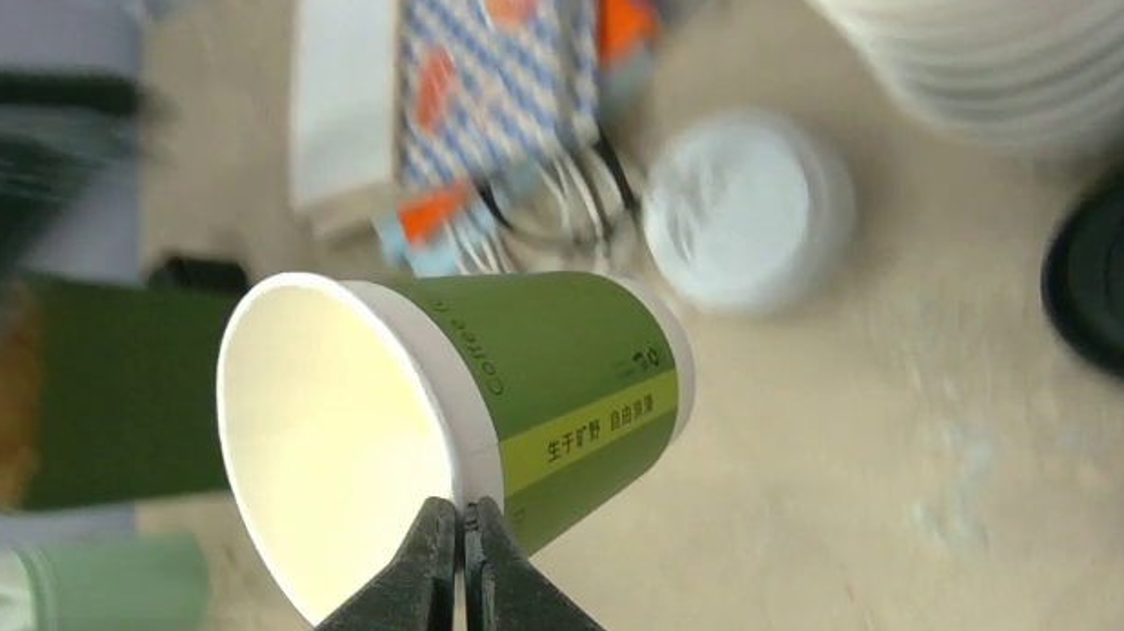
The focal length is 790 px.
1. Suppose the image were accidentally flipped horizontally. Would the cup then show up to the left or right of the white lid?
Right
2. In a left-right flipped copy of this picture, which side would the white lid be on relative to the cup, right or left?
Left
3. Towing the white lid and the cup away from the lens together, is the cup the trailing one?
Yes
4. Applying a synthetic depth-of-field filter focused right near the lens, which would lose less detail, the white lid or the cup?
The cup
